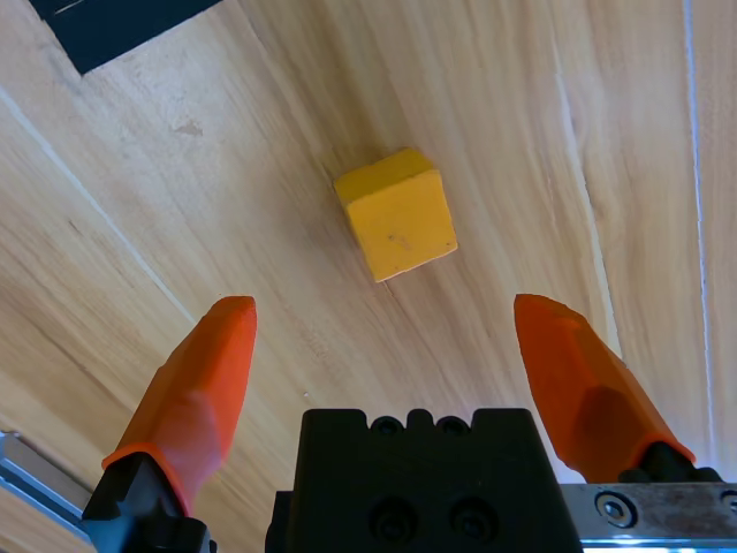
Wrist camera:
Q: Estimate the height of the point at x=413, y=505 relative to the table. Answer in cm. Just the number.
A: 17.0
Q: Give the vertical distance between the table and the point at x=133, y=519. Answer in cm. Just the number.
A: 15.5
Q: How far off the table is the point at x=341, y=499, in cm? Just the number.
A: 16.7
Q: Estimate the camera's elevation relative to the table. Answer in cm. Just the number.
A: 21.2
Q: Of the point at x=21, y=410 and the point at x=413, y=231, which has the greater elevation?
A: point at x=413, y=231
